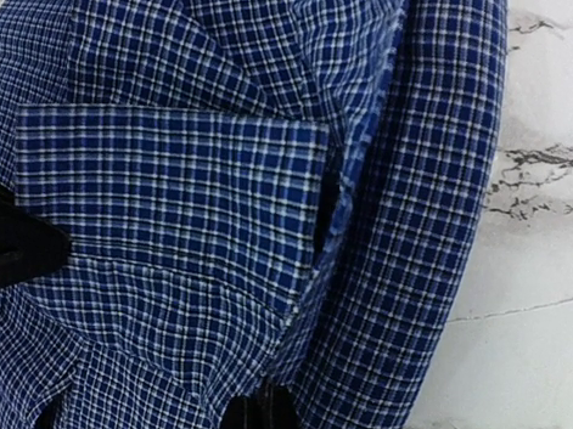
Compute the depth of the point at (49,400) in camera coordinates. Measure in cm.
15.9

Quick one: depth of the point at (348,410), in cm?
12.2

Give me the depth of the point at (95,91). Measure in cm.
14.6

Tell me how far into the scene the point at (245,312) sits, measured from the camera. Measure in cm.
12.7

